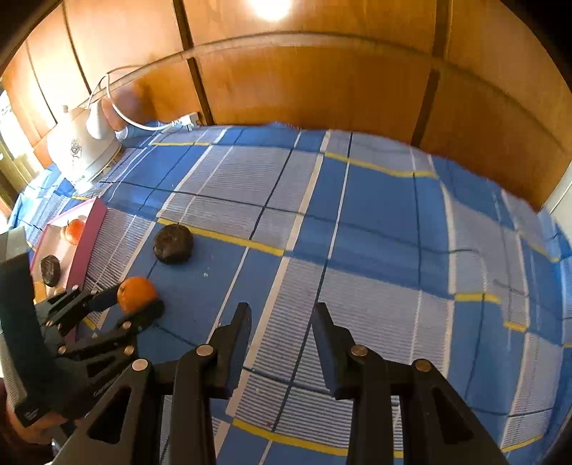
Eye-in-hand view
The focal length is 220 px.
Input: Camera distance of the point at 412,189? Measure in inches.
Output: about 9.1in
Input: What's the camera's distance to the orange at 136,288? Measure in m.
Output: about 0.161m
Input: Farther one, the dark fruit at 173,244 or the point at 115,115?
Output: the point at 115,115
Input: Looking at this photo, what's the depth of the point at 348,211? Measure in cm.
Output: about 22.4cm
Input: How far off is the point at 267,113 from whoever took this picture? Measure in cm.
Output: about 33.0cm
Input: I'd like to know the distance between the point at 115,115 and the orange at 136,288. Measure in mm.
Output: about 532mm
